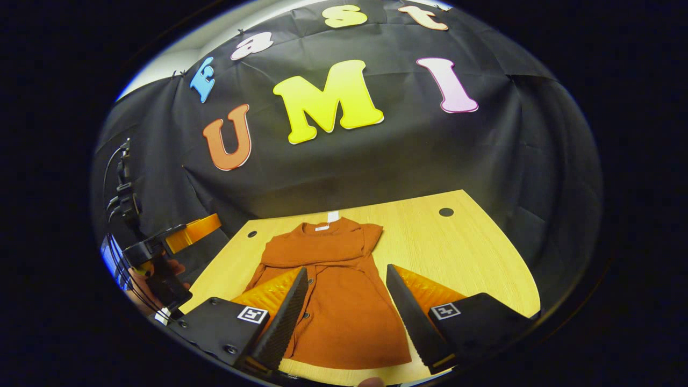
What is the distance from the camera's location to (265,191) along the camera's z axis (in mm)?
760

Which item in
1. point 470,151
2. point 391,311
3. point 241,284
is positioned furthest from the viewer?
point 470,151

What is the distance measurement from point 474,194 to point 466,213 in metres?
0.21

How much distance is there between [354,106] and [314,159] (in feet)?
0.93

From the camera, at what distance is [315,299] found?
0.37 metres

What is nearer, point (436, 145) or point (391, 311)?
point (391, 311)

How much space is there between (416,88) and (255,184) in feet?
2.74

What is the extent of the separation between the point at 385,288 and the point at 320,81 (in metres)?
0.79

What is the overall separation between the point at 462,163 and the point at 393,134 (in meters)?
0.33

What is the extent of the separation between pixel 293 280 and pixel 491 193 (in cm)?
90.8

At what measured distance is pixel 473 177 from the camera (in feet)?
2.00

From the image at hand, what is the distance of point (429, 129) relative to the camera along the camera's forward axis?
0.55 metres

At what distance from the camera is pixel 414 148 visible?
601 mm

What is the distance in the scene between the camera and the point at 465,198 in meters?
0.61

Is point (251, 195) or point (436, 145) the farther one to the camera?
point (251, 195)

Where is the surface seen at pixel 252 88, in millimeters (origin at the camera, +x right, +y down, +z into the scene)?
(-398, -539, 525)

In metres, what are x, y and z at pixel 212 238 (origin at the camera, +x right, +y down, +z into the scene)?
(-0.847, 0.298, 0.836)

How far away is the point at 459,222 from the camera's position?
0.50 meters

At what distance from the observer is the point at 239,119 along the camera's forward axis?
58.0 centimetres

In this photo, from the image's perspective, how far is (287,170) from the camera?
70.3cm

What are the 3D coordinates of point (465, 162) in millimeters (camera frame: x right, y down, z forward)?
(508, -168, 587)

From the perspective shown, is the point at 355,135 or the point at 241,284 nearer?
the point at 241,284

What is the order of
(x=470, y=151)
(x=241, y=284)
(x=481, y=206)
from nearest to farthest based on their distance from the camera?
(x=241, y=284) < (x=470, y=151) < (x=481, y=206)
